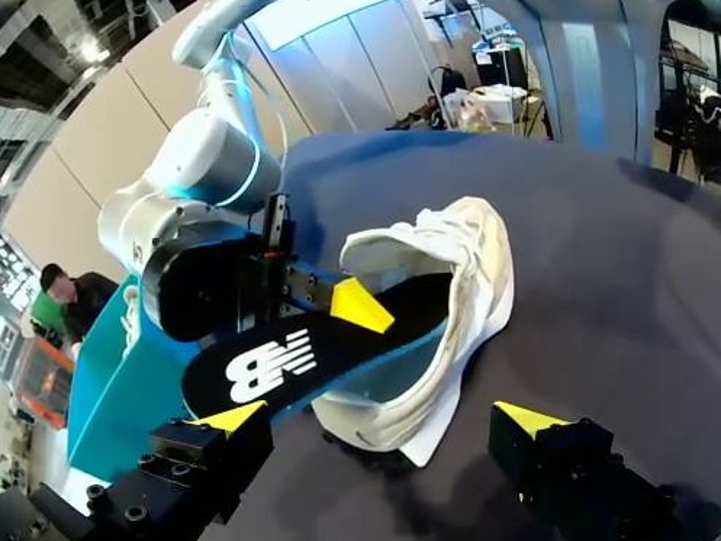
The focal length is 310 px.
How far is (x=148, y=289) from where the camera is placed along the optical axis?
16.0 centimetres

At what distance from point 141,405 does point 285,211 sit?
35.9cm

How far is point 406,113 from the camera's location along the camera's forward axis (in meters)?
2.554

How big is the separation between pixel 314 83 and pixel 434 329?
2310mm

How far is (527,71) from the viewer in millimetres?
2021

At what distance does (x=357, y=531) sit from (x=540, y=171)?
50.5 cm

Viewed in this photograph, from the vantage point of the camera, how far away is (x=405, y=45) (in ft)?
7.304

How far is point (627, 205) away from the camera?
0.909 feet

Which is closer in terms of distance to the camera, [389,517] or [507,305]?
[389,517]

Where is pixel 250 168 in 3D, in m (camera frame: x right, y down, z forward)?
(-0.111, -0.102, 0.283)

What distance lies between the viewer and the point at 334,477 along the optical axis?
0.789ft

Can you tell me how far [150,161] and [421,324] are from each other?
229.2cm

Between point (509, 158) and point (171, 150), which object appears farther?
point (509, 158)

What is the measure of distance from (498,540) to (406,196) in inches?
18.44

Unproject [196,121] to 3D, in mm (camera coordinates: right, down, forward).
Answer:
(-154, -141, 232)

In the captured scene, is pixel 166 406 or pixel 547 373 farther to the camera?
pixel 166 406

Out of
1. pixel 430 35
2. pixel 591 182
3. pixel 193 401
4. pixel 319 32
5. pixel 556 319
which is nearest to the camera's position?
pixel 193 401

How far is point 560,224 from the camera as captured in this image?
31.3 cm

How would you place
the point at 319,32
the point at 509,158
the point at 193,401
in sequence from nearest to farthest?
the point at 193,401 → the point at 509,158 → the point at 319,32

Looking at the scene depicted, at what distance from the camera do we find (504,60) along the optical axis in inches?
73.61

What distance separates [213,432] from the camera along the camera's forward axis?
6.8cm

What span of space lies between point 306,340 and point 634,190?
445mm

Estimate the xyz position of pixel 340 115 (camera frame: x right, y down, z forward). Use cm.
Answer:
(-17.3, -121.0, 217.2)
